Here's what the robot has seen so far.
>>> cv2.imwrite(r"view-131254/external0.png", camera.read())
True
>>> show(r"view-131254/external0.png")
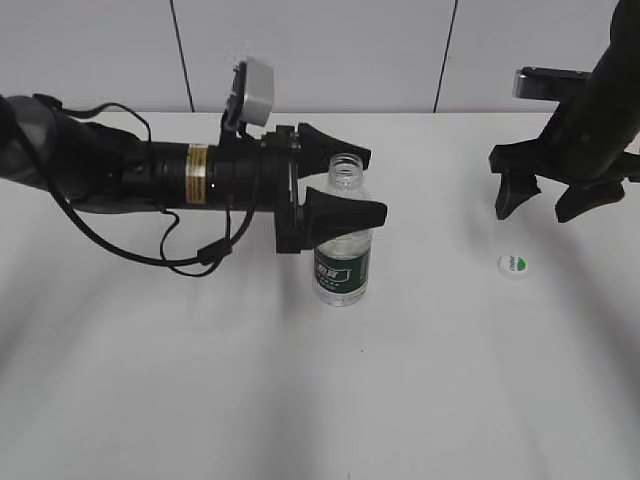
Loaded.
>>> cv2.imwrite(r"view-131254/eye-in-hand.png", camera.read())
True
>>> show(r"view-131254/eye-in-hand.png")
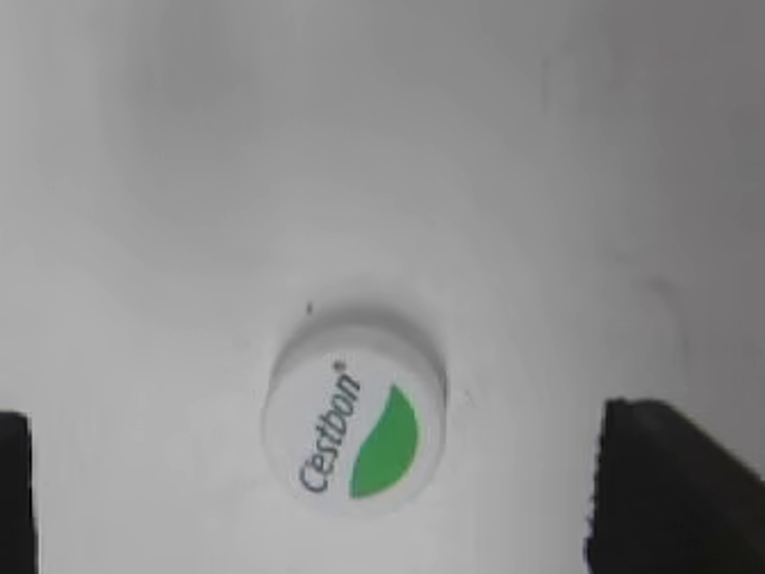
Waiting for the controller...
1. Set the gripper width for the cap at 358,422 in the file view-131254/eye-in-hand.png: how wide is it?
Close to 0.030 meters.
